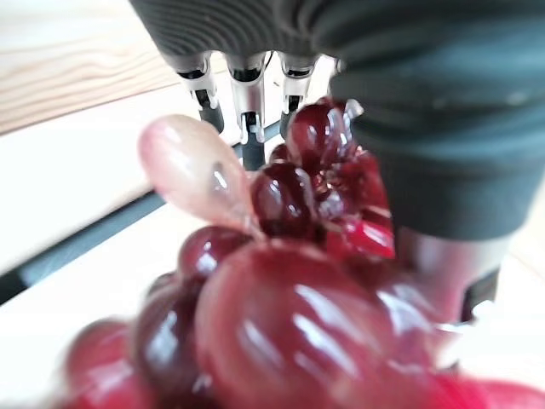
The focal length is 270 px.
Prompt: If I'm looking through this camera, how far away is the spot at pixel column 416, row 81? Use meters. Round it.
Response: 0.05 meters

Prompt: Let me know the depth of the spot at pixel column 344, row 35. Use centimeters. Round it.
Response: 5 centimeters

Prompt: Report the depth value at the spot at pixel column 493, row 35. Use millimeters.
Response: 44 millimeters

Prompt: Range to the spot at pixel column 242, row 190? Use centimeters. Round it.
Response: 10 centimeters

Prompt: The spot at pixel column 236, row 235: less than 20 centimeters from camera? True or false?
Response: True

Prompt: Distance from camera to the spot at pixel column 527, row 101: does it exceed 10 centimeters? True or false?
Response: False

